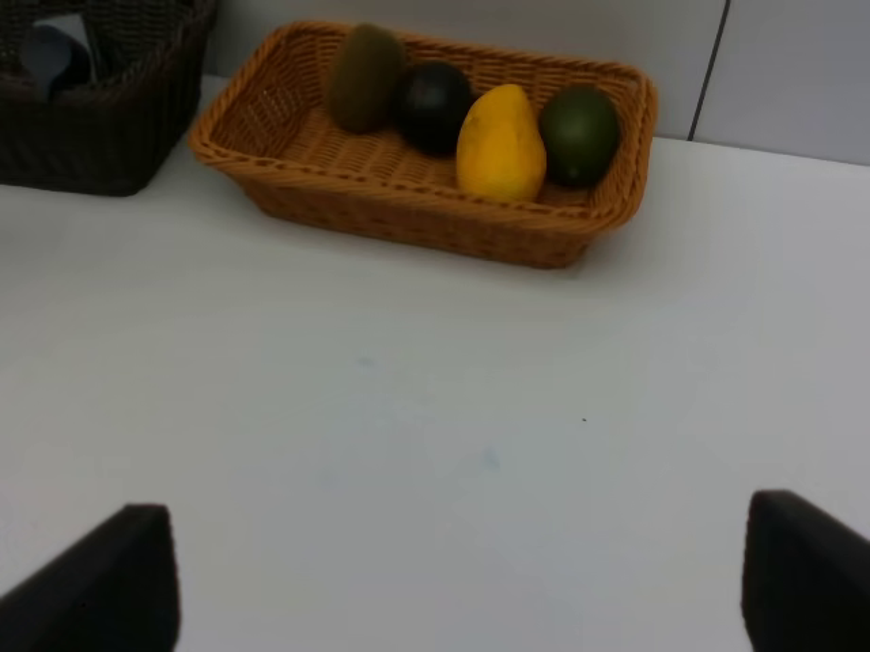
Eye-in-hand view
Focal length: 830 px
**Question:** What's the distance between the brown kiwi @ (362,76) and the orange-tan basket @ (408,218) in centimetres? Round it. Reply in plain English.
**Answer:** The segment joining the brown kiwi @ (362,76) and the orange-tan basket @ (408,218) has a length of 14 centimeters.

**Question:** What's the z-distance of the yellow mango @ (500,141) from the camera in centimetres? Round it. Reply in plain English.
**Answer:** The distance from the camera to the yellow mango @ (500,141) is 56 centimeters.

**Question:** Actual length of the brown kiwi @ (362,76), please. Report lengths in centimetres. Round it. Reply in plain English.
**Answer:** In the real world, the longest dimension of the brown kiwi @ (362,76) is about 8 centimeters.

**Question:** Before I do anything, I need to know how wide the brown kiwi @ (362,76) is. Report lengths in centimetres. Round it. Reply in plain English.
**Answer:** A gripper closing on the brown kiwi @ (362,76) needs an opening of about 5 centimeters.

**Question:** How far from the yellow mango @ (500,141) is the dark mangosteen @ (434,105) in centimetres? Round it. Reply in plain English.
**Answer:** From the dark mangosteen @ (434,105) to the yellow mango @ (500,141) it is 7 centimeters.

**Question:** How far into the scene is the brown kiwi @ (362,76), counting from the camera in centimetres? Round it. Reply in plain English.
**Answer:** Looking through the camera, the brown kiwi @ (362,76) is about 62 centimeters away.

